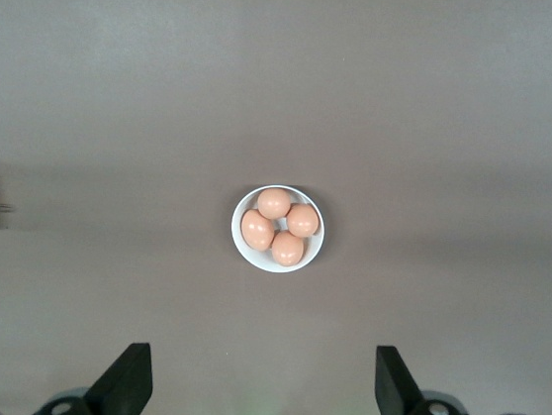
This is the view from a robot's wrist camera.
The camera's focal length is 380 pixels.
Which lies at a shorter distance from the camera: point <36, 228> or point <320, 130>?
point <320, 130>
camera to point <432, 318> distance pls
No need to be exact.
around 0.55 meters
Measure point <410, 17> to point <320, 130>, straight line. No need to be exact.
around 0.16 meters
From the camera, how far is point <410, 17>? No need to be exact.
around 0.44 meters
